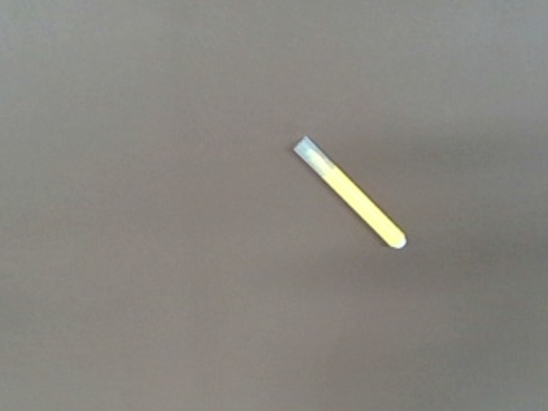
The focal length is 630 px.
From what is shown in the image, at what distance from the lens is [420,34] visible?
0.531m

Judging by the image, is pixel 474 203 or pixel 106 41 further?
pixel 474 203

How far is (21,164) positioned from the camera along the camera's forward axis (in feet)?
1.727

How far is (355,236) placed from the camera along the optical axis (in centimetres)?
57.3

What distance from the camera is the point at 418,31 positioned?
1.740ft

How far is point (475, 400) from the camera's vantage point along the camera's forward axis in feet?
2.078

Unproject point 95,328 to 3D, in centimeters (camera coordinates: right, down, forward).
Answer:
(-16.6, 11.5, 57.2)

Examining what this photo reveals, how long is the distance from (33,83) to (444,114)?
1.124 feet

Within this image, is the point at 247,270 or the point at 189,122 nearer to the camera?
the point at 189,122

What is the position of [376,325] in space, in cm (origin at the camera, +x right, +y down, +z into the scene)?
(9.8, 11.6, 59.9)

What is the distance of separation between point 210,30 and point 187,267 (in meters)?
0.204

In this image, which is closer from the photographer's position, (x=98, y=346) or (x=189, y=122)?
(x=189, y=122)

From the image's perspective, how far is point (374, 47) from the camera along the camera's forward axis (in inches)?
20.86

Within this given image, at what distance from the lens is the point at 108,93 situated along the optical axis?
0.518m

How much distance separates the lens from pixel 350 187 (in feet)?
1.804

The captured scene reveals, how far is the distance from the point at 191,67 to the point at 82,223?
16.4 centimetres

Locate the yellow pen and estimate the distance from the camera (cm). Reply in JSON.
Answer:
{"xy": [348, 194], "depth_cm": 55.1}

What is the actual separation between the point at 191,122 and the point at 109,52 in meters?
0.084
